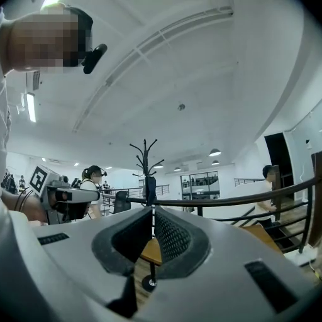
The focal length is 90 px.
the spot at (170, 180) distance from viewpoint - 719.1 centimetres
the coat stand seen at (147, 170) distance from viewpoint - 95.7 centimetres
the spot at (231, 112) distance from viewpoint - 298.1 centimetres
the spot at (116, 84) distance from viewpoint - 186.9 centimetres
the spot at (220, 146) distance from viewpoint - 531.1 centimetres
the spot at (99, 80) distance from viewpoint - 149.1 centimetres
